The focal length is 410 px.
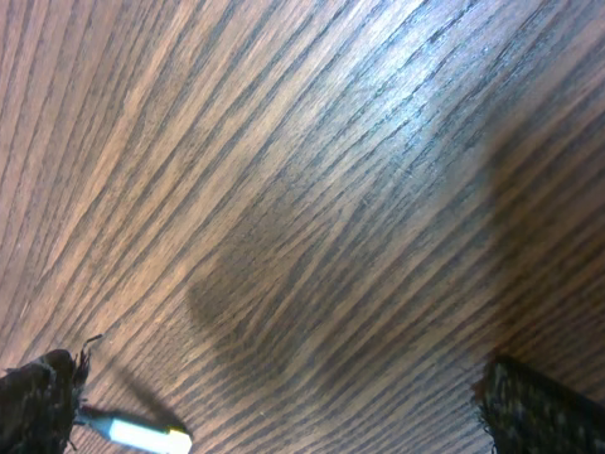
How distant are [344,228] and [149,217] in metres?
0.066

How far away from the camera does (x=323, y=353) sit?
0.384 ft

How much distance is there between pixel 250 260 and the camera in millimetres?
120

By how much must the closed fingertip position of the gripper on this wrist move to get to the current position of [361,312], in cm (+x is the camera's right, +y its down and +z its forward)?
(1.9, -1.2, 1.4)

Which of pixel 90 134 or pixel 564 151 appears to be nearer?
pixel 564 151

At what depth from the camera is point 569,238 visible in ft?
0.281

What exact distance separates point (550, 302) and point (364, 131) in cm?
5.6

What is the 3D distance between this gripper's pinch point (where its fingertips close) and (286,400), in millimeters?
37

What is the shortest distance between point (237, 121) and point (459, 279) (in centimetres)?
6.9

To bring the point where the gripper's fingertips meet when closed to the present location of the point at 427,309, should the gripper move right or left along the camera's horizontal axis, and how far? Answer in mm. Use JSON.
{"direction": "right", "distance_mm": 34}

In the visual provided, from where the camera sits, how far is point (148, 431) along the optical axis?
0.519 feet

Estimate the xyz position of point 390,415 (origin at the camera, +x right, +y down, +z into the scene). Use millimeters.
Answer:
(24, 52, 113)

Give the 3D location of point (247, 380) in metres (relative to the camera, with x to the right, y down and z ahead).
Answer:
(-0.018, 0.049, 0.131)

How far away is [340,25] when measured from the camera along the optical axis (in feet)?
0.308

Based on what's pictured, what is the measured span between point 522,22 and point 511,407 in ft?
0.256

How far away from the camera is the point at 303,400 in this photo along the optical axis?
124 millimetres

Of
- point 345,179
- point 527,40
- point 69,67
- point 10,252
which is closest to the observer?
point 527,40

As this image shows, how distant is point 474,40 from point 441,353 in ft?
0.237

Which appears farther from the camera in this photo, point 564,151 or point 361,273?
point 361,273

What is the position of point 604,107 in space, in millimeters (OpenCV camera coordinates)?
(57, -23, 78)

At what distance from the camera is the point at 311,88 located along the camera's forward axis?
100 millimetres

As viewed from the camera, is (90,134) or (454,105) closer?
(454,105)

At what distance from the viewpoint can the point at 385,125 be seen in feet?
0.313

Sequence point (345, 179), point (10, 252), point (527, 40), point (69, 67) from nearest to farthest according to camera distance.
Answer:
point (527, 40), point (345, 179), point (69, 67), point (10, 252)

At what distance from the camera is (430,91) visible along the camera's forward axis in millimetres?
90

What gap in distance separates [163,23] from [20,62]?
66 mm

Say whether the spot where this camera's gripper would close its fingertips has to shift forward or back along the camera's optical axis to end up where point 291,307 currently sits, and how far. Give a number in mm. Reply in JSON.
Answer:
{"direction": "forward", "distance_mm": 23}
